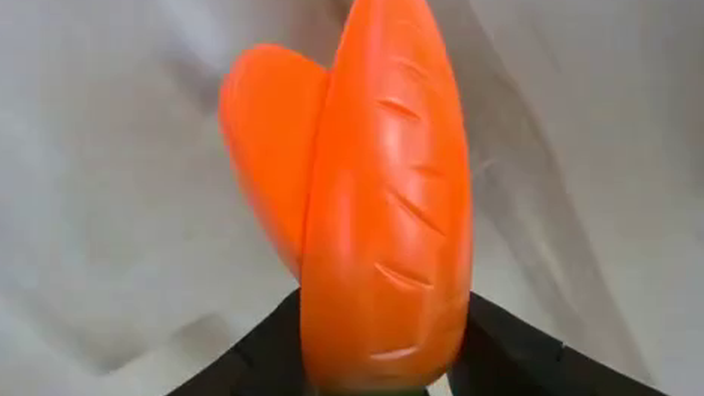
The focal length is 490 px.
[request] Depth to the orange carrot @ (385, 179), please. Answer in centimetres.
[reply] 7.5
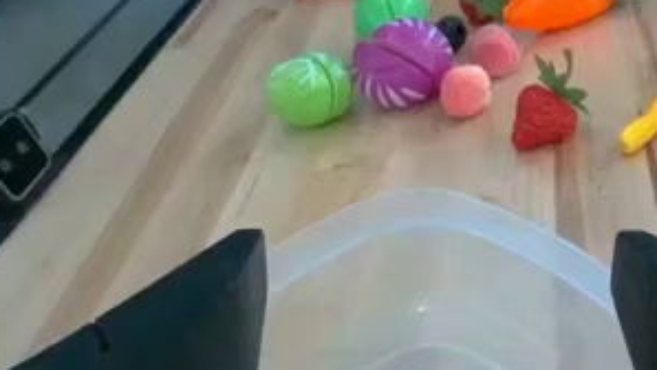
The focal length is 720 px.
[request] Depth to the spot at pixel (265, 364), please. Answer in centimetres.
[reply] 30.5
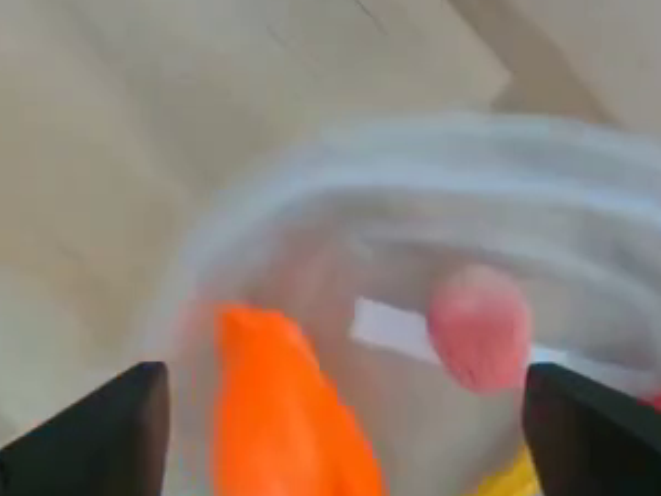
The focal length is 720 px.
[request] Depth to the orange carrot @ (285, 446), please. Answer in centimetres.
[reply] 16.2
